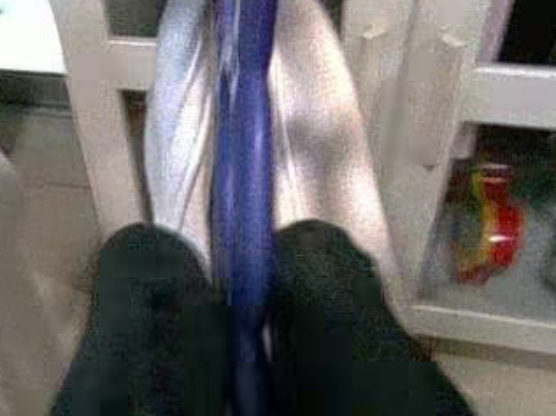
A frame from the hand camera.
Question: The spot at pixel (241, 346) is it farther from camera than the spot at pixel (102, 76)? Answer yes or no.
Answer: no

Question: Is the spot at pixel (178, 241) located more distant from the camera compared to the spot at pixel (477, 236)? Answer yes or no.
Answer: no

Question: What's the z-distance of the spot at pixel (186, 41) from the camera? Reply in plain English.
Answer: Around 0.134 meters.

